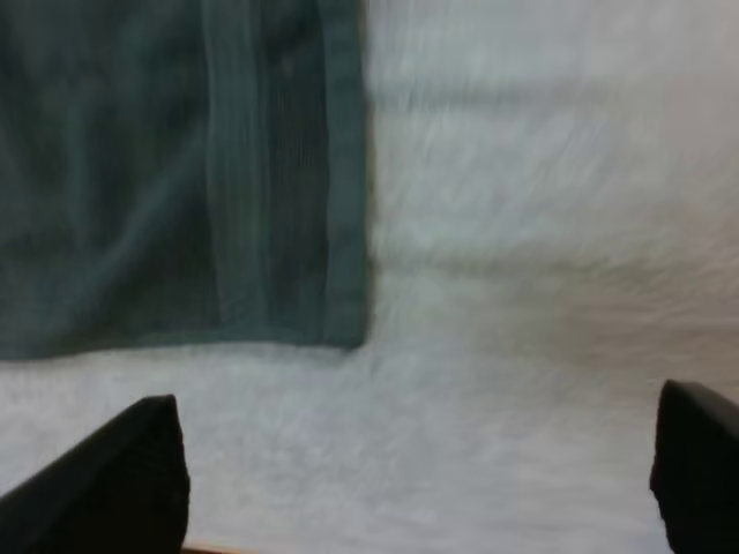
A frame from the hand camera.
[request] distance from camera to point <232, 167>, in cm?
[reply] Around 30.7 centimetres.
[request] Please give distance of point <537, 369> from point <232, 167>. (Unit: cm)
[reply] Somewhere around 15.5 centimetres.
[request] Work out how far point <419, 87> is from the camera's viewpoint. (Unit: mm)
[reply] I'd estimate 286 millimetres.
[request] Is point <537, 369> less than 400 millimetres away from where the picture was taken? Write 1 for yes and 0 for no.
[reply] 1
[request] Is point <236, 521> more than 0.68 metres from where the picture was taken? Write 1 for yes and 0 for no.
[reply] 0
